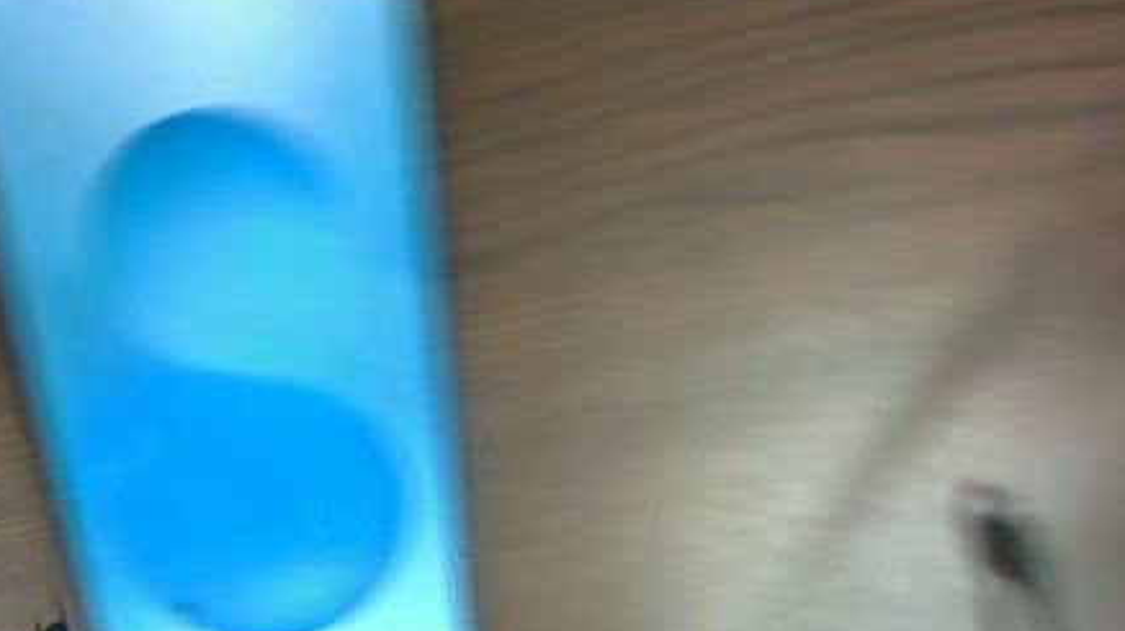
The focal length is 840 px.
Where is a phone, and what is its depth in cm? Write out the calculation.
Pixel: (189, 86)
Endpoints: (17, 365), (446, 309)
Size in pixels = sqrt((446 - 17)^2 + (365 - 309)^2) = 433 px
Physical size ≈ 8.2 cm
Depth = focal length * physical size / size in pixels = 840 * 8.2 / 433 = 15.9 cm
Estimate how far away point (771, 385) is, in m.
0.196
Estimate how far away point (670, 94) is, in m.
0.171
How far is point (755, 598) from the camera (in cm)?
21.2
